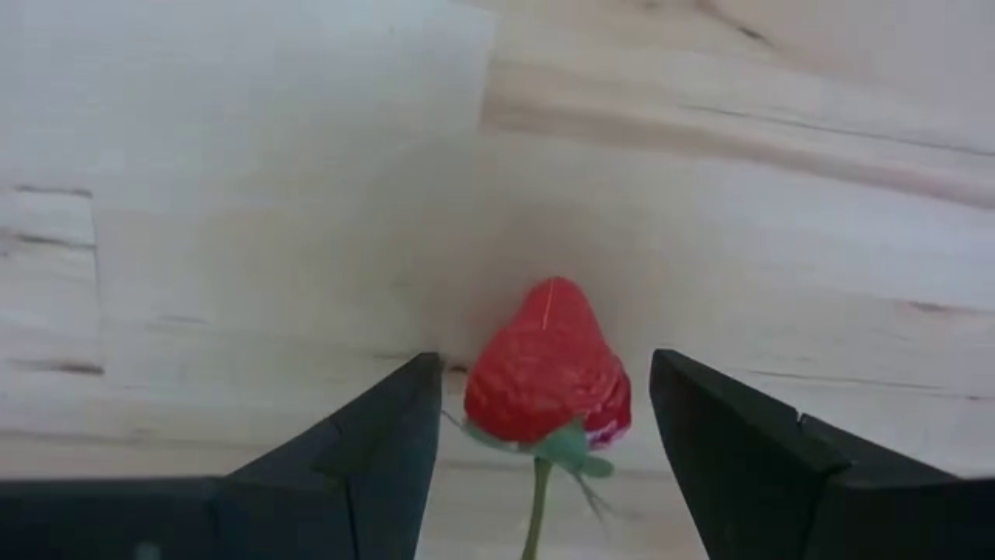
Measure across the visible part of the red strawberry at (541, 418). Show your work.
Real span ~ 2.8 cm
Edges: (490, 446), (626, 373)
Span in the image = sqrt((626 - 490)**2 + (446 - 373)**2) = 154 px
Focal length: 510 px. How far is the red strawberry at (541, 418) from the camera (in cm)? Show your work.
Distance = focal length * real span / span in the image = 510 * 2.8 / 154 = 9.3 cm
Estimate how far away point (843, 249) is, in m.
0.114
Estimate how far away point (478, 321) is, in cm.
10.9
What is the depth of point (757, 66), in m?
0.100
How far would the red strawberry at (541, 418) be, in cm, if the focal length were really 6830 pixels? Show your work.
Distance = focal length * real span / span in the image = 6830 * 2.8 / 154 = 124.2 cm
